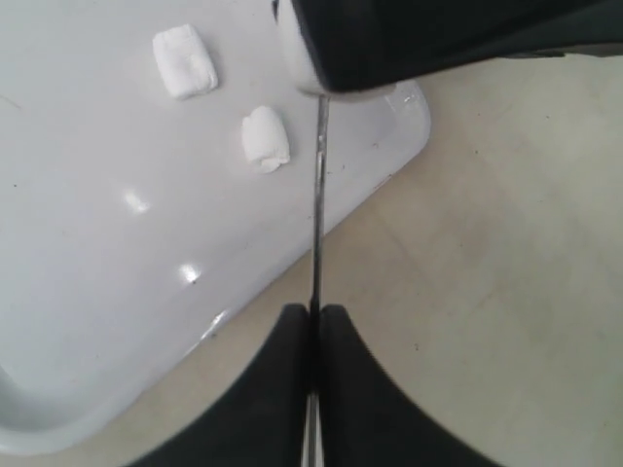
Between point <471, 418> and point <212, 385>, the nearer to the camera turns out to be point <212, 385>.
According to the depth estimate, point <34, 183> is 0.178 m from the camera.
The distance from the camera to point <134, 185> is 0.196 m.
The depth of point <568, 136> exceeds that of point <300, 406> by 0.300 m.
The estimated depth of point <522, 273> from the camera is 0.301 m.
